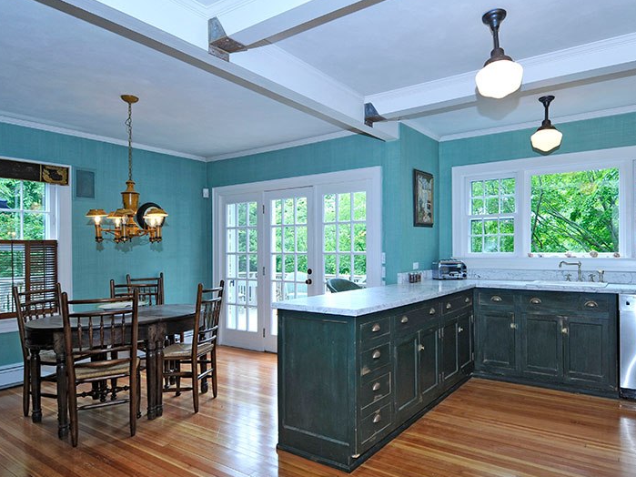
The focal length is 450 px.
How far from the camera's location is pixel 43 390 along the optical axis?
448 centimetres

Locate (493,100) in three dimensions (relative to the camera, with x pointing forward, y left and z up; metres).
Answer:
(3.86, -1.54, 1.21)

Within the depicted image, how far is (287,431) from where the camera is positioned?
2808 mm

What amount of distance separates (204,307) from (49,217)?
2.25 meters

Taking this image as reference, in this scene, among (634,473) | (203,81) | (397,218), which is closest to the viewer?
(634,473)

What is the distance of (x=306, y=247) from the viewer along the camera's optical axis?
17.5 ft

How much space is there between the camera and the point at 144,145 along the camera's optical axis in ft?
18.6

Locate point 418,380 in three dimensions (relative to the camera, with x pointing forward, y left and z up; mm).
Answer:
(3152, -717, -1017)

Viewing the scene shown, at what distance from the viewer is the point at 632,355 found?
344cm

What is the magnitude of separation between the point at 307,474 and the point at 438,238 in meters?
3.30

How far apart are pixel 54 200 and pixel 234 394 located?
283 centimetres

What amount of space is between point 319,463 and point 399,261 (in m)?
2.26

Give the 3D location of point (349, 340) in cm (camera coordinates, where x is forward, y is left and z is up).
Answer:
(253, -18, -58)

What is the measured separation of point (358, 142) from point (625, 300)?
2.91 m

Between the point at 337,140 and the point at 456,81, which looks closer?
the point at 456,81

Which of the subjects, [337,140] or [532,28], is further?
[337,140]

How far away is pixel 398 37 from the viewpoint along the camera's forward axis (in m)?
2.90

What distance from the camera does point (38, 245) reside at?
15.6ft

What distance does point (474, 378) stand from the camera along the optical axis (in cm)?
420

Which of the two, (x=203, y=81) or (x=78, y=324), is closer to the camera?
(x=78, y=324)

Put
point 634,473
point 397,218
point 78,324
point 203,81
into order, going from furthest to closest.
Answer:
point 397,218 > point 203,81 > point 78,324 > point 634,473

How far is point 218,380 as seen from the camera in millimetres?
4493

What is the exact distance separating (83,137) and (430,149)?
3812 mm
